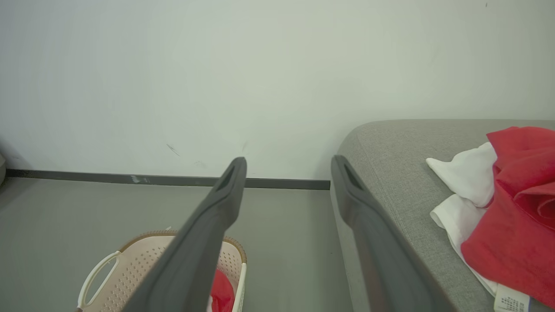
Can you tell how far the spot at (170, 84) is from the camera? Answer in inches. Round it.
Looks like 24in.
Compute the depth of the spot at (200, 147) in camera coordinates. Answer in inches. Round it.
I'd estimate 29in.
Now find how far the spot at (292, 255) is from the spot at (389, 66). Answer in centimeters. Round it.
Just about 56cm.
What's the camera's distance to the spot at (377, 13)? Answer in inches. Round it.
Its depth is about 18in.
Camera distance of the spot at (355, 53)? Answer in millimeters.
515mm from the camera.
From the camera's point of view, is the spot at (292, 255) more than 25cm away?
Yep.
